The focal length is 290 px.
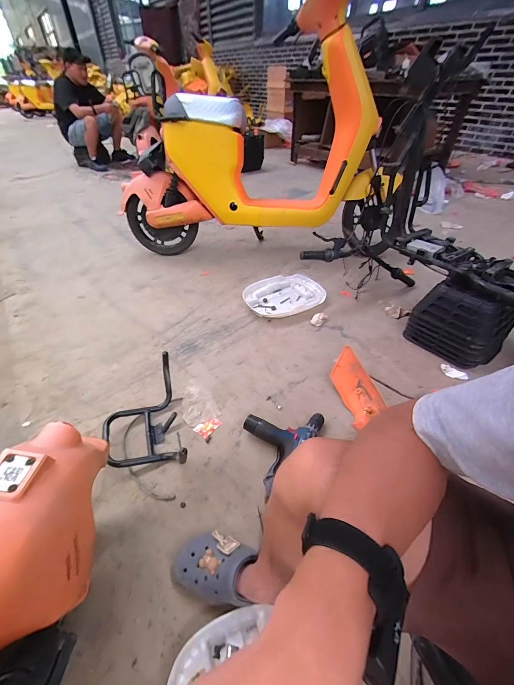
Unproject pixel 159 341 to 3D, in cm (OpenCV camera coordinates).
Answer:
(-37.5, -0.4, 112.7)

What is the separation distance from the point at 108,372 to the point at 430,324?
114.0 centimetres

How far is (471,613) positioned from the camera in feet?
0.924

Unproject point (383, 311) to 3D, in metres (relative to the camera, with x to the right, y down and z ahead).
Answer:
(0.547, -0.134, 1.259)

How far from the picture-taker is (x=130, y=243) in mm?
1753

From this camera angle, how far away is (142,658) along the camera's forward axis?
20.40 inches

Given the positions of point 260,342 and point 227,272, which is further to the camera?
point 227,272

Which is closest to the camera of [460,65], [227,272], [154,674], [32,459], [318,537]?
[318,537]

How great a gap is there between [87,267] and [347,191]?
140.6 cm

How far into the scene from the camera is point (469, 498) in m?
0.298

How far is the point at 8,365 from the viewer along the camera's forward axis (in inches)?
41.20

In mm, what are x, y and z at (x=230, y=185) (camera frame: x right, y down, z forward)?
(-128, -764, 1419)

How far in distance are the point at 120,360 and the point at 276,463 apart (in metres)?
0.664

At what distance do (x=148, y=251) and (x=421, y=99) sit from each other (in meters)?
1.367

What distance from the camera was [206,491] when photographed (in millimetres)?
725

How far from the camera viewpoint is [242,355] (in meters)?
1.066

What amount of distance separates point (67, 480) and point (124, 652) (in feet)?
1.220

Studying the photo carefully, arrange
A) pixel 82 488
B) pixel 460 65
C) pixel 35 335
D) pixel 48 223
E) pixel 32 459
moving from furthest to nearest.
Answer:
pixel 48 223
pixel 35 335
pixel 460 65
pixel 82 488
pixel 32 459

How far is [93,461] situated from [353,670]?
0.473 metres

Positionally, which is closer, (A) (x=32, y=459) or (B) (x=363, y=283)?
(A) (x=32, y=459)

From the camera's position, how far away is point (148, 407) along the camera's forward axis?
88.3 centimetres

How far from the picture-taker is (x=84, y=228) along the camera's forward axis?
6.266 feet

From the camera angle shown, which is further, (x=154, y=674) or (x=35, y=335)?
(x=35, y=335)
